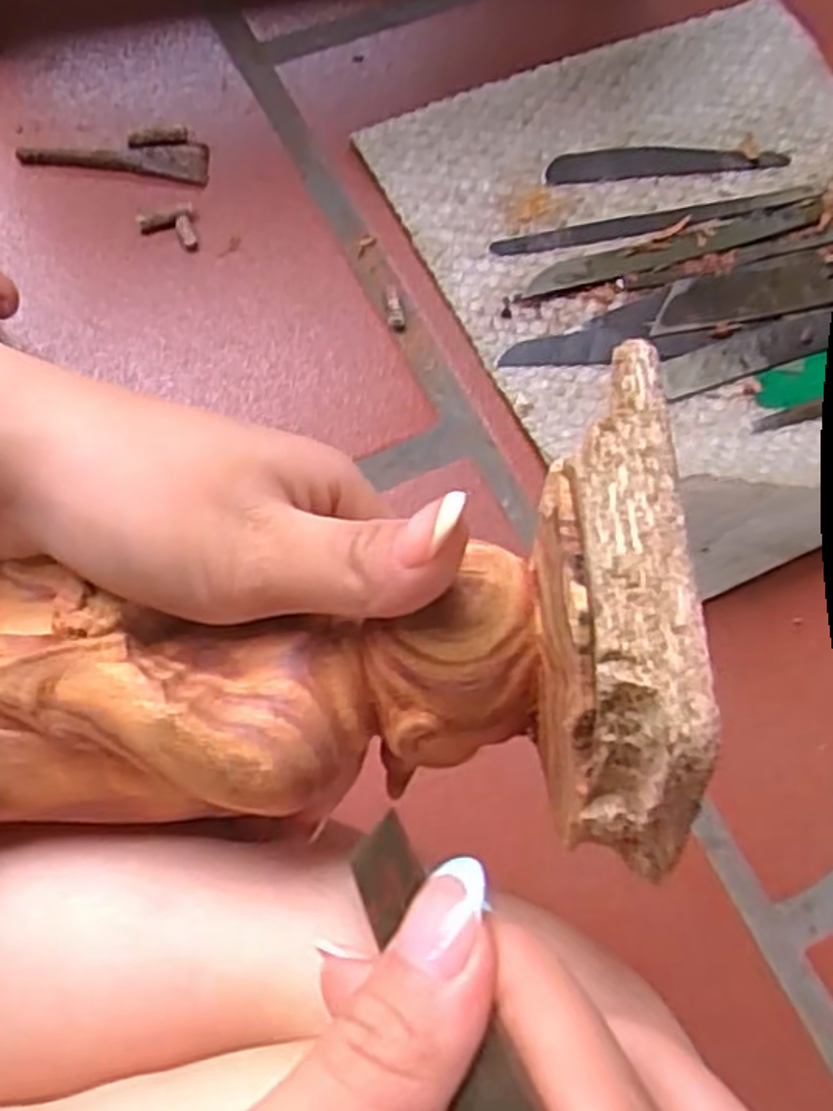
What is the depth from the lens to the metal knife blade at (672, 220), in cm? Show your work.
Edges: (488, 250), (818, 195)
Actual span across the line of sight ≈ 18.2 cm
Span in the image = √((818 - 488)² + (250 - 195)²) = 335 px
Focal length ≈ 910 px
Distance from the camera = focal length × actual span / span in the image = 910 × 18.2 / 335 = 49.4 cm
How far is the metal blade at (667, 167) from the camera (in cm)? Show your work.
Edges: (545, 173), (787, 155)
Actual span across the line of sight ≈ 13.5 cm
Span in the image = √((787 - 545)² + (173 - 155)²) = 243 px
Distance from the camera = focal length × actual span / span in the image = 910 × 13.5 / 243 = 50.6 cm
